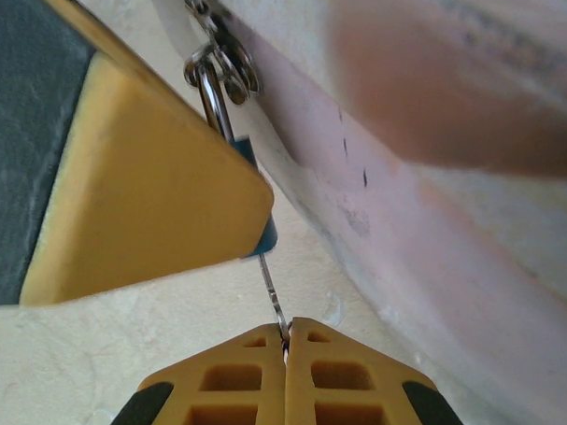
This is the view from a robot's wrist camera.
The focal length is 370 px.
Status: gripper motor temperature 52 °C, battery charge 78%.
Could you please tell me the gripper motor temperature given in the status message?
52 °C
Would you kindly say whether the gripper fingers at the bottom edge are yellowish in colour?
Yes, they are.
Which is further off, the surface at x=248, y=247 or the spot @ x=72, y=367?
That's the spot @ x=72, y=367.
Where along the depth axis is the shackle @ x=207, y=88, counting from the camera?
The shackle @ x=207, y=88 sits about 79mm away.
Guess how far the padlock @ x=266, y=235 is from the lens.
About 80mm.
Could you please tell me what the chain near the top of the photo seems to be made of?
It seems to be made of shiny metal.
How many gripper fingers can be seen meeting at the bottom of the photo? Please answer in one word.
Two
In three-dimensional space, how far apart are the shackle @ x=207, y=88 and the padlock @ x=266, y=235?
My estimate is 34mm.
